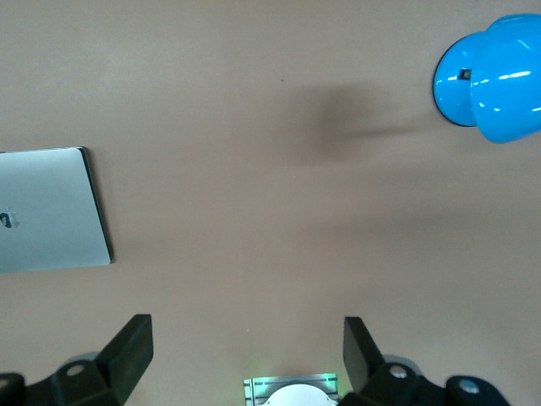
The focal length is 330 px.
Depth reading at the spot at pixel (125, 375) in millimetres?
122 millimetres
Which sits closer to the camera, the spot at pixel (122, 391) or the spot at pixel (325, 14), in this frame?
the spot at pixel (122, 391)
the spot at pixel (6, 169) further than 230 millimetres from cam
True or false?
true
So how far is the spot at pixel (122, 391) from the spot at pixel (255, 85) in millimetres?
473 millimetres
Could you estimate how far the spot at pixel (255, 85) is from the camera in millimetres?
516 millimetres
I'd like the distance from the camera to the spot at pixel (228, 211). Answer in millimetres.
574 millimetres
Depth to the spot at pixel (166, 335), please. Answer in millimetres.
642 millimetres
